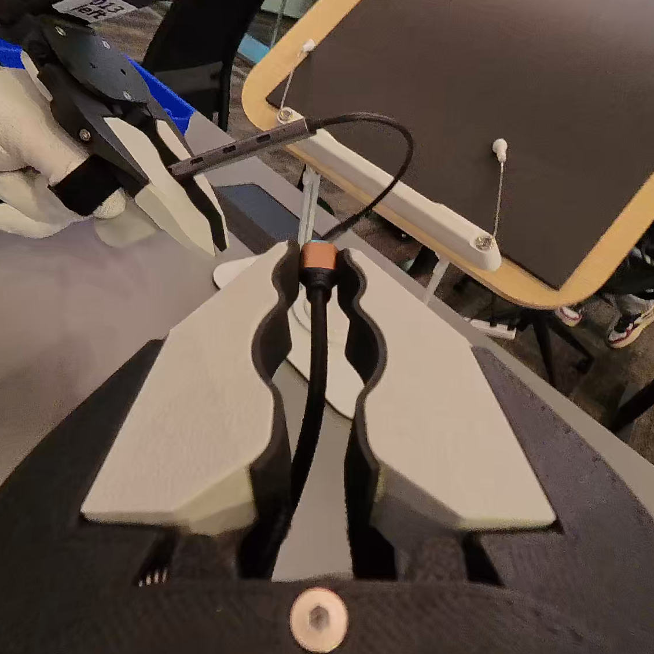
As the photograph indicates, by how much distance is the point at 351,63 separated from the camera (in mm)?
391

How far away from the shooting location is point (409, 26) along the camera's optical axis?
39.3 centimetres

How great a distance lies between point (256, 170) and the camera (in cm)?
70.1

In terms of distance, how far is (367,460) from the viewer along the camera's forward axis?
7.3 centimetres

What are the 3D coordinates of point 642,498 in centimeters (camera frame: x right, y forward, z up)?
(30.1, 46.0, -16.0)

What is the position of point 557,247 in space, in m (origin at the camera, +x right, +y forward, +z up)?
(0.162, 0.326, 0.057)

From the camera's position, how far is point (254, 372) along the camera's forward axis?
87 millimetres

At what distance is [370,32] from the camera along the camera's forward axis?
1.301 ft

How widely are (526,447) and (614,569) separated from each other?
0.019 meters

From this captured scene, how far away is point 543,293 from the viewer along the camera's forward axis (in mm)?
323

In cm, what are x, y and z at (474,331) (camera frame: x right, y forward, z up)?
(18.2, 57.9, -0.2)

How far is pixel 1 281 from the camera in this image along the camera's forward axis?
37.4cm

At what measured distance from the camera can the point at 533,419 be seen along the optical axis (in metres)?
0.080
